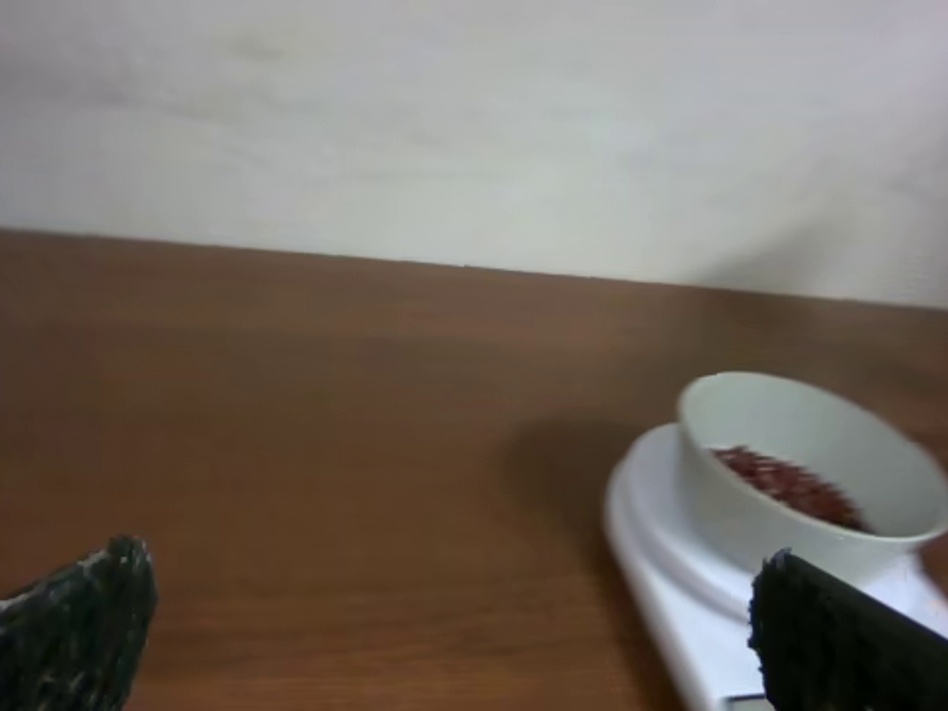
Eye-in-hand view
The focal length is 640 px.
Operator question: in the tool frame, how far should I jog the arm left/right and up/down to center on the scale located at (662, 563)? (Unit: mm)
Right 92 millimetres; down 146 millimetres
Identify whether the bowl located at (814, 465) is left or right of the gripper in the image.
Right
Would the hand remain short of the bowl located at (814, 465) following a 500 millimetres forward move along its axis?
No
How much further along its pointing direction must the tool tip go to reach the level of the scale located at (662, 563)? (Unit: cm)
15.6 centimetres
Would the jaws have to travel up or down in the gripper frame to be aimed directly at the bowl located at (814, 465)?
Down
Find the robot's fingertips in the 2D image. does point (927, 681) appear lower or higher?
Lower
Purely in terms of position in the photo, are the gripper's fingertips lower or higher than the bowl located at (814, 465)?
Lower
